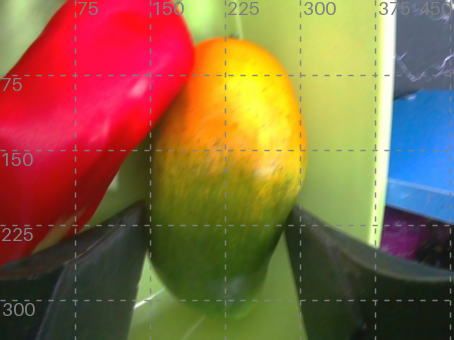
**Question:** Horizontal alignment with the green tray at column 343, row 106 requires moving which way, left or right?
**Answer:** The answer is right.

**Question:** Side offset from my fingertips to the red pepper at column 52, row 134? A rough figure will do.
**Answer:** Around 4 centimeters to the left.

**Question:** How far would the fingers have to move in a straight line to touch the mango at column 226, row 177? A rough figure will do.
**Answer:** It's 5 centimeters.

